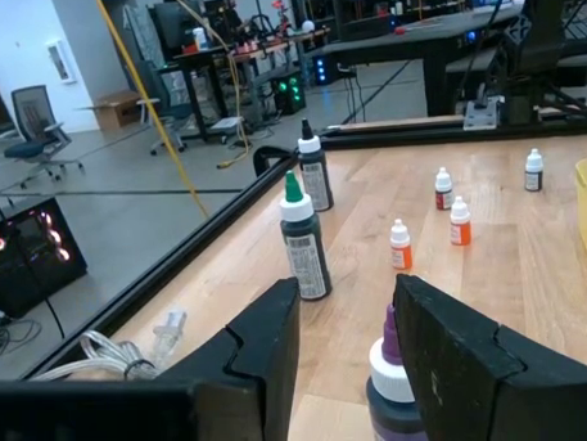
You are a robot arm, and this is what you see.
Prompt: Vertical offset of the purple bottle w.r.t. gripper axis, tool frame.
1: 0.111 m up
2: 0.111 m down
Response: 2

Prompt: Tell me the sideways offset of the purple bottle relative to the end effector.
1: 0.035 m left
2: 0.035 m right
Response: 2

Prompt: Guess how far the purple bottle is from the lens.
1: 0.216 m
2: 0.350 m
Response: 1

